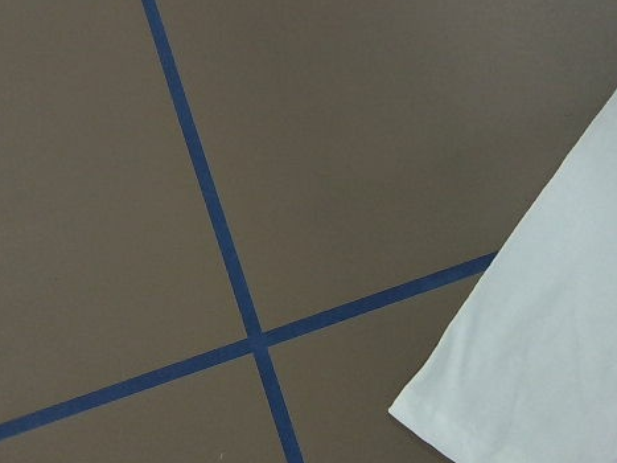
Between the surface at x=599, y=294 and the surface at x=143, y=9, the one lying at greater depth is the surface at x=143, y=9.
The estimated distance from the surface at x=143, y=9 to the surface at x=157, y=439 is 31.3 centimetres.
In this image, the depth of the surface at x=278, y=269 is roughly 41.3 centimetres.
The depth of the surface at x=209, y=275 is 41.3 centimetres.
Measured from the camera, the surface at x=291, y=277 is 41.1 centimetres away.
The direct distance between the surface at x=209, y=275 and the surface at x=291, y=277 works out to 5.5 centimetres.
